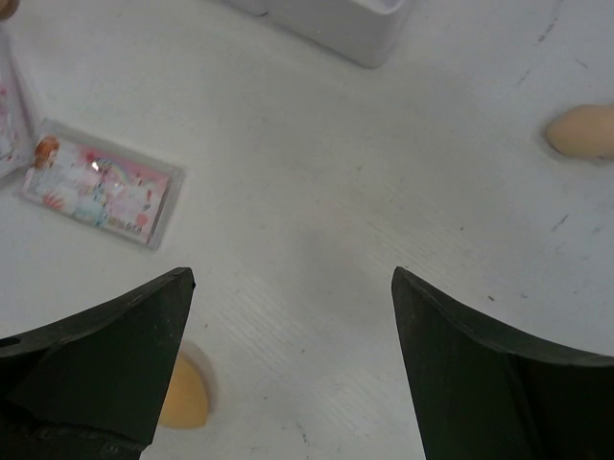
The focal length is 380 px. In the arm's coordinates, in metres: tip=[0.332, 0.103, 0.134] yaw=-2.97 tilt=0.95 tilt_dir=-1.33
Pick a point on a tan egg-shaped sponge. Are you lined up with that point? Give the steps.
Tan egg-shaped sponge: at (186, 402)
Going straight down, the gripper lands at: (313, 269)
Offset right in the picture ≈ -0.082 m
Offset up in the picture ≈ -0.088 m
Picture right, in the arm's axes = (cos(yaw), sin(yaw)) = (cos(-2.97), sin(-2.97)) = (-0.985, -0.171)
Picture up, in the arm's axes = (-sin(yaw), cos(yaw)) = (0.171, -0.985)
Move = offset right · picture right + offset up · picture up = -0.082 · (-0.985, -0.171) + (-0.088) · (0.171, -0.985) = (0.066, 0.101) m
Goal = tip + move = (0.332, 0.103) + (0.066, 0.101) = (0.398, 0.204) m
Length of the move = √(0.066² + 0.101²) = 0.121 m
Lined up (within 0.02 m)? 0.121 ≥ 0.02, so no
